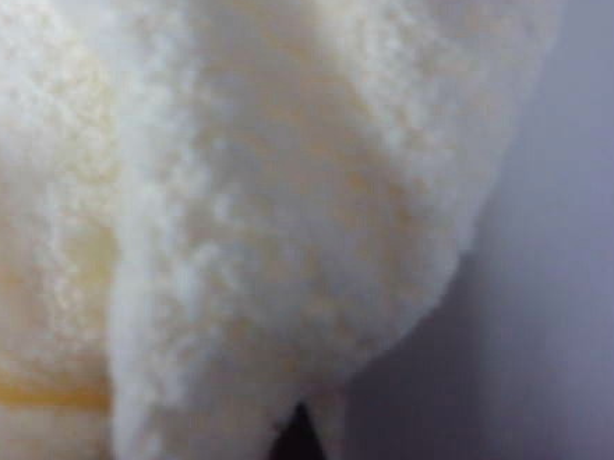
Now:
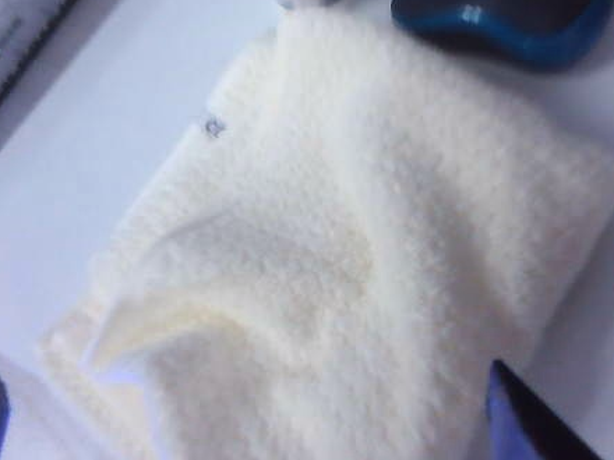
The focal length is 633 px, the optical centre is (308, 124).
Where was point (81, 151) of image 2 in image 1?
out of view
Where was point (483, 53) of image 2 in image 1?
out of view
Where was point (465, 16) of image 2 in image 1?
out of view
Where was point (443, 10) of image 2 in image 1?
out of view
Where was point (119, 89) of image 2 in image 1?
out of view
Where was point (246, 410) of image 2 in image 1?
out of view
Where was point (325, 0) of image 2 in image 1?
out of view
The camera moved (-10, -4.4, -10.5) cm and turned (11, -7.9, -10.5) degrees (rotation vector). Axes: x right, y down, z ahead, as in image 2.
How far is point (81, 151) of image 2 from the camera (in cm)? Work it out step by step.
Match in image 1: out of view, so can't triangulate
Depth ≈ 34.8 cm
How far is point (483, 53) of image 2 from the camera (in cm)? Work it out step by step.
Match in image 1: out of view, so can't triangulate
Depth ≈ 28.3 cm
